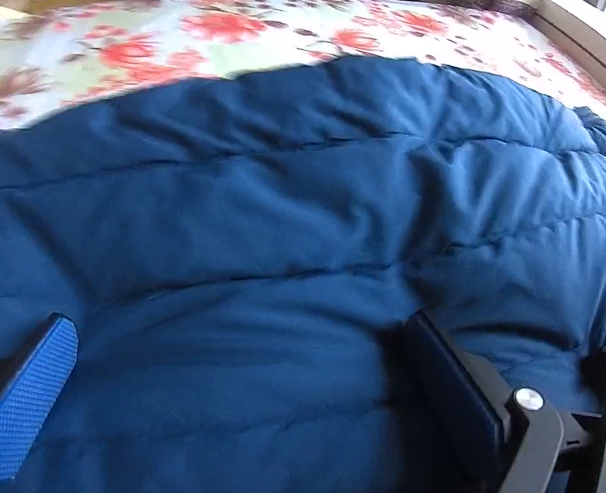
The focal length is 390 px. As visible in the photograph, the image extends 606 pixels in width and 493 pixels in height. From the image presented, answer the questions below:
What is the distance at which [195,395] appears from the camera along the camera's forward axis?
0.288 feet

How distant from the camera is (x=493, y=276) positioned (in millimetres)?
116

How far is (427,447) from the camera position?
0.086 meters

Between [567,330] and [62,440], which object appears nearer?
[62,440]

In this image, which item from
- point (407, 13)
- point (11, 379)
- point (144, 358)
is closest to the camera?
point (11, 379)

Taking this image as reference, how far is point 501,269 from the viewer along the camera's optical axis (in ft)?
0.383

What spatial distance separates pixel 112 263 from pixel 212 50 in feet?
0.765

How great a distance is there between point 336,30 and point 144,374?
34.1cm

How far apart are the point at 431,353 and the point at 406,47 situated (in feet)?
1.059

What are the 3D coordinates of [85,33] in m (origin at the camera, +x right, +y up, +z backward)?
(-0.189, 0.189, -0.276)

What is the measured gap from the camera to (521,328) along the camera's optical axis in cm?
11.1

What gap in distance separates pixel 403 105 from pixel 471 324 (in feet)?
0.258

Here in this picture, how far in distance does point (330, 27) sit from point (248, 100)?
0.852 ft

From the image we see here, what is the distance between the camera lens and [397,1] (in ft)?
1.376

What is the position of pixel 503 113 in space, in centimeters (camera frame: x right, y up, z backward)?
(8.8, 5.4, -14.8)

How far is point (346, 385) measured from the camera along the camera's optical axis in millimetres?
96

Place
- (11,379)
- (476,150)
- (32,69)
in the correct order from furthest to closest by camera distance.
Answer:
(32,69), (476,150), (11,379)

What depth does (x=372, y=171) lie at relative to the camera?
0.386 ft

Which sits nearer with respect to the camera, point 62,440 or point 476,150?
point 62,440

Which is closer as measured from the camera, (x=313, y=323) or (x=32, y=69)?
(x=313, y=323)

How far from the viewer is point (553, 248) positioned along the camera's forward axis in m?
0.123

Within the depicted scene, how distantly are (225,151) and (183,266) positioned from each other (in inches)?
1.55

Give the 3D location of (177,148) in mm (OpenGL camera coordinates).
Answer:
(-39, 31, -118)
